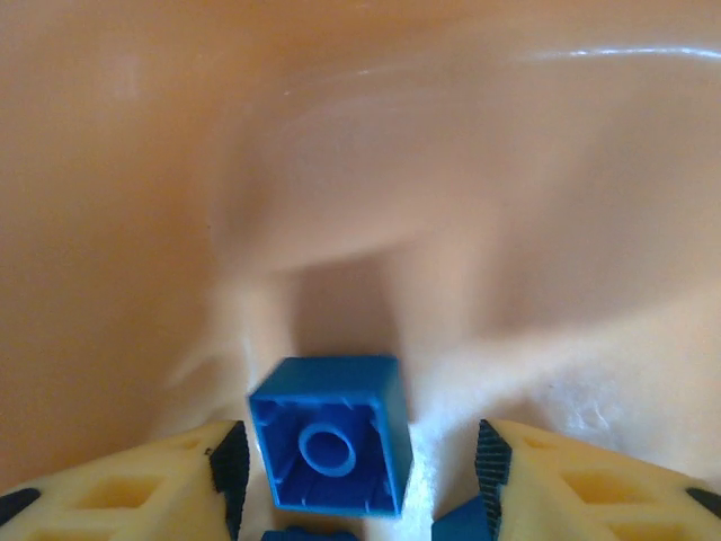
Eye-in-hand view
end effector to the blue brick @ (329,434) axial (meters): 0.011
